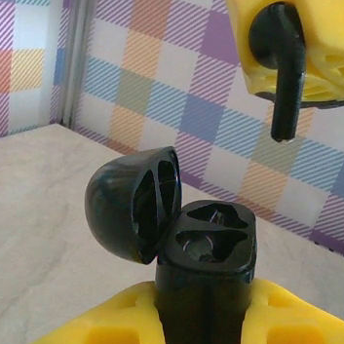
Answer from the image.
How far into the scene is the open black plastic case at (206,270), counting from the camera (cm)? Maybe 7.1 centimeters.
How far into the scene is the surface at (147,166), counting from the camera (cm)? Maybe 8.3 centimeters.
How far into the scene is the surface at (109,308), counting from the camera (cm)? Maybe 7.8 centimeters.
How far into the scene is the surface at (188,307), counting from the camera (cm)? Maybe 7.3 centimeters.
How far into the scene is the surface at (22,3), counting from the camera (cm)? Maybe 74.4 centimeters.
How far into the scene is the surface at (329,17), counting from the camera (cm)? Maybe 8.1 centimeters.
